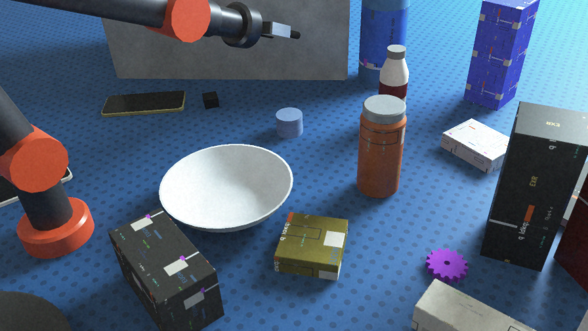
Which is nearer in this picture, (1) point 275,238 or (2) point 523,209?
(2) point 523,209

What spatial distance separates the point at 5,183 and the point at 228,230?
38.7 centimetres

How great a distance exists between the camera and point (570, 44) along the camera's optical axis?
43.78 inches

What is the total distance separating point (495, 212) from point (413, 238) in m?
0.115

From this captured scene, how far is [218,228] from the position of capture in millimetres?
617

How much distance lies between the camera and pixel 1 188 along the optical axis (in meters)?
0.751

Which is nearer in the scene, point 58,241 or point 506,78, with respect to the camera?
point 58,241

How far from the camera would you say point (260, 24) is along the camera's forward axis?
2.573ft

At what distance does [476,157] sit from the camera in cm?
75.9

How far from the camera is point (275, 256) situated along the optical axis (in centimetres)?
59.7

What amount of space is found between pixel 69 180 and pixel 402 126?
1.681 ft

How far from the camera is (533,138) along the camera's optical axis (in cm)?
50.7

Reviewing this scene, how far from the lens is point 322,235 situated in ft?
2.041

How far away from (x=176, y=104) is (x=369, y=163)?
43.1 cm

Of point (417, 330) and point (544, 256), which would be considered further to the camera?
point (544, 256)

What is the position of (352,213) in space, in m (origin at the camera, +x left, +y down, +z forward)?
(-0.082, 0.066, 0.693)

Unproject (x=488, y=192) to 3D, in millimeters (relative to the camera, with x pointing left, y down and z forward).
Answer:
(-282, 39, 719)
